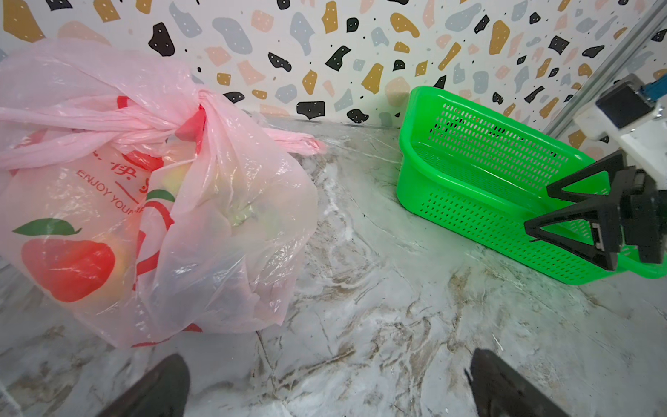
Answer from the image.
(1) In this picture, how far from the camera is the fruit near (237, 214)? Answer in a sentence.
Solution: The z-distance from the camera to the fruit near (237, 214) is 25.1 cm.
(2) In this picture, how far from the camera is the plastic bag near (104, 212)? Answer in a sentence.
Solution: The z-distance from the camera to the plastic bag near (104, 212) is 22.2 cm.
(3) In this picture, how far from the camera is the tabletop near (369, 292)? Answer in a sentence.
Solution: The z-distance from the camera to the tabletop near (369, 292) is 33.0 cm.
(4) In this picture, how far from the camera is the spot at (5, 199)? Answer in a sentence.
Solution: The z-distance from the camera to the spot at (5, 199) is 19.5 cm.
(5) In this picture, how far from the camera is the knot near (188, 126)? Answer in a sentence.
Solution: The z-distance from the camera to the knot near (188, 126) is 24.6 cm.
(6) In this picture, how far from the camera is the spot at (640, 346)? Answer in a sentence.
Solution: The z-distance from the camera to the spot at (640, 346) is 39.6 cm.
